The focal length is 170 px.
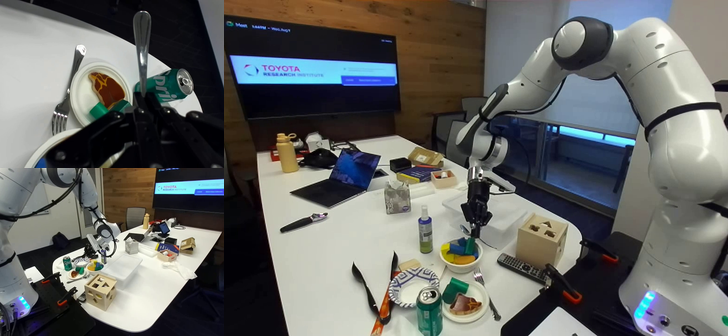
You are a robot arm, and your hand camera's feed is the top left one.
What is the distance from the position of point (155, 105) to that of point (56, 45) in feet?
0.833

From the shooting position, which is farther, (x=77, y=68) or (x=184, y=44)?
(x=184, y=44)

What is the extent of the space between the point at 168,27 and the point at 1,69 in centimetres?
214.4

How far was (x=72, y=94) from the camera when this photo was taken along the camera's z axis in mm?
310

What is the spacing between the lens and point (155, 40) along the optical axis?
186.4 cm

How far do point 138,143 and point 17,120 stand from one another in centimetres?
23.7

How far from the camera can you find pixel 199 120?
11.5 cm

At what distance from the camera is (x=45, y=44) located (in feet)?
1.043

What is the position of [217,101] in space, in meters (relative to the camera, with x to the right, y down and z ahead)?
(1.457, 0.244, 2.365)

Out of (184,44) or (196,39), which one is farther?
(196,39)

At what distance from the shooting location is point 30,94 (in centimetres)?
28.1

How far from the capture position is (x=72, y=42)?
1.160 ft

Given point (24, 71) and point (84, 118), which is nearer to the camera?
point (24, 71)

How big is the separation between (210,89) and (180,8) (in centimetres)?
121.3

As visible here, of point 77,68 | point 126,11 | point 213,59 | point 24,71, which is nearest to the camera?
point 24,71

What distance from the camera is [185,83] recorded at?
1.132ft

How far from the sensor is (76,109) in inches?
12.11

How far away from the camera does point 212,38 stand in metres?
2.464

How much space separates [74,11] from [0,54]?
117.6cm

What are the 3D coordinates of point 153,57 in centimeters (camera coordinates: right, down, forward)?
(12.0, -7.7, 50.3)

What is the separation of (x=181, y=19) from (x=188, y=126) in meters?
2.598

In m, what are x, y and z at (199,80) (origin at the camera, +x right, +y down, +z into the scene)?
(1.139, -0.044, 2.224)

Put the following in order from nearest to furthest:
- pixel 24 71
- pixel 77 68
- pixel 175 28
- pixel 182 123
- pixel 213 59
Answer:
pixel 182 123
pixel 24 71
pixel 77 68
pixel 175 28
pixel 213 59
